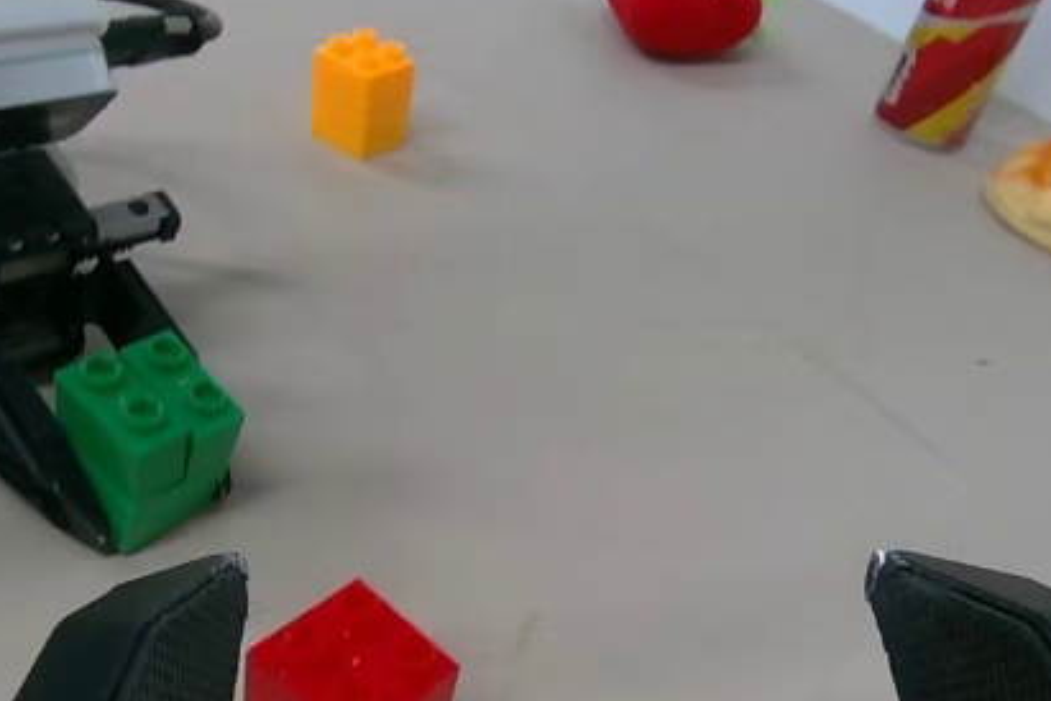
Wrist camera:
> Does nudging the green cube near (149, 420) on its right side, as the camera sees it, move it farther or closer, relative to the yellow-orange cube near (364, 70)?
Farther.
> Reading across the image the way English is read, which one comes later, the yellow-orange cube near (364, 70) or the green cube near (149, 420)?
The yellow-orange cube.
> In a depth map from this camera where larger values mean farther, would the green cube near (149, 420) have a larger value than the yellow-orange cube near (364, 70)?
No.
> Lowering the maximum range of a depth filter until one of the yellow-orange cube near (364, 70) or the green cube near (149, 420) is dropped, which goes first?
The yellow-orange cube.
